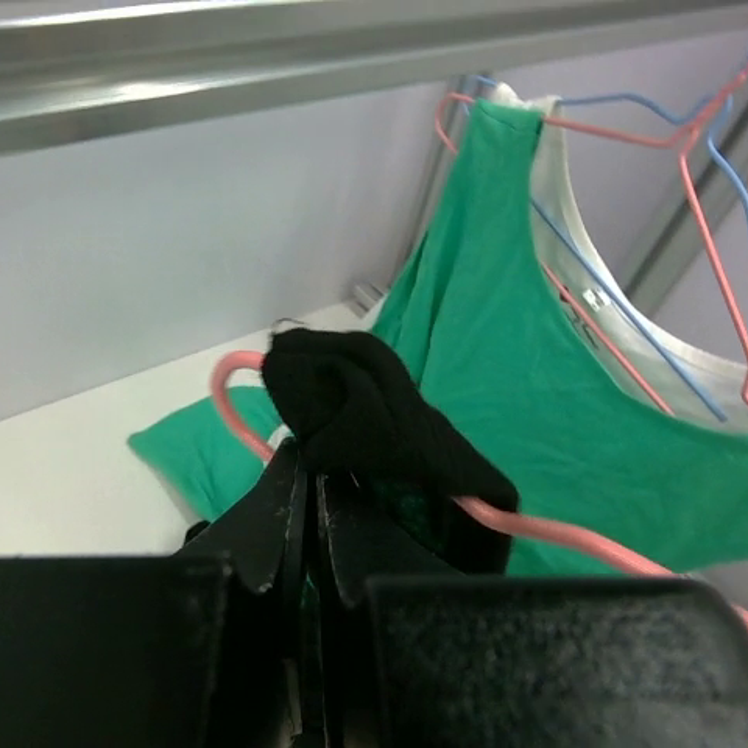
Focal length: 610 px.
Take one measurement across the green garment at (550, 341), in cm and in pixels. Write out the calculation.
True size ≈ 33.7 cm
Edge pixels: (441, 202), (723, 561)
Size in pixels = √((723 - 441)² + (561 - 202)²) = 457 px
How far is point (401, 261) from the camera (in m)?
0.85
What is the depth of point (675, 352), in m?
0.40
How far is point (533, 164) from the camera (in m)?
0.45
